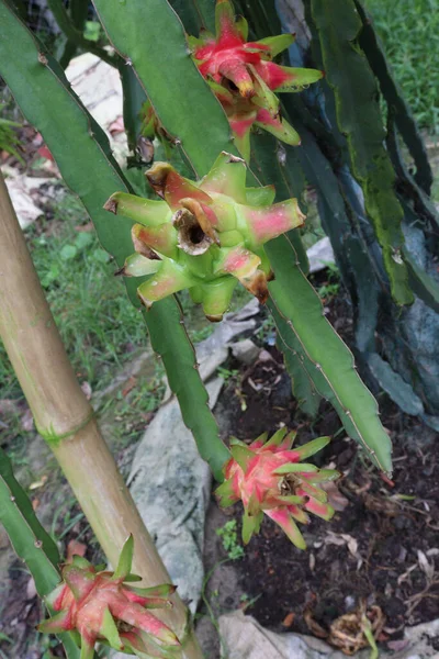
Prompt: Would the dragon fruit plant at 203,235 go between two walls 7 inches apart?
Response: yep

